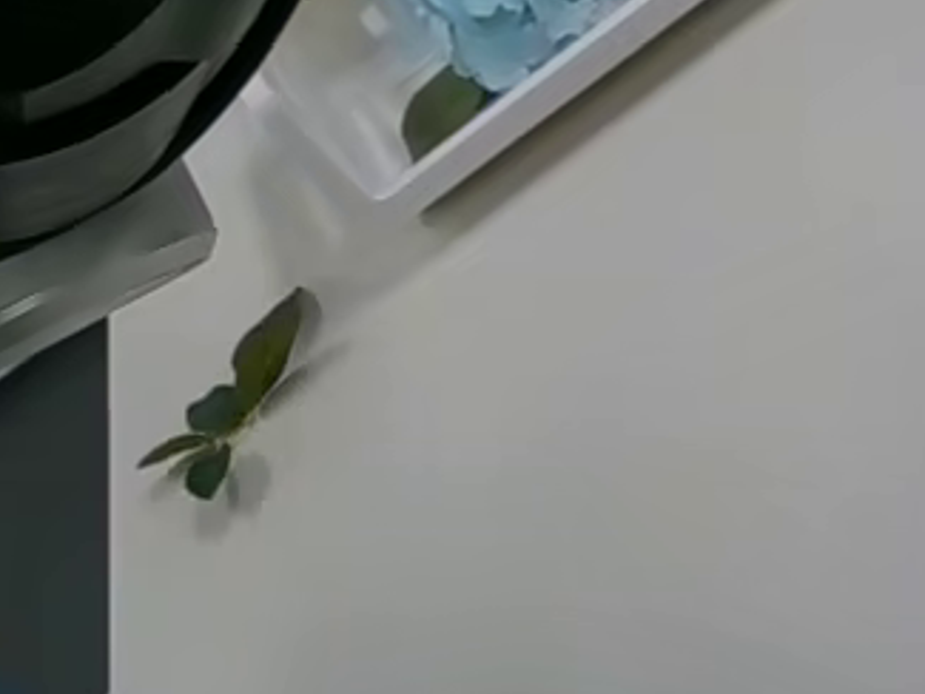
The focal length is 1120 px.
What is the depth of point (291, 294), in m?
0.661
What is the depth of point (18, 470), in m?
2.397
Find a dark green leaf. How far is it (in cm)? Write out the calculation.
Location: (445, 103)
Endpoints: (408, 143), (470, 81)
Apparent size = √((470 - 408)² + (143 - 81)²) = 88 px
Physical size ≈ 5.5 cm
Distance = focal length × physical size / apparent size = 1120 × 5.5 / 88 = 70.0 cm
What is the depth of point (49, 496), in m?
2.247
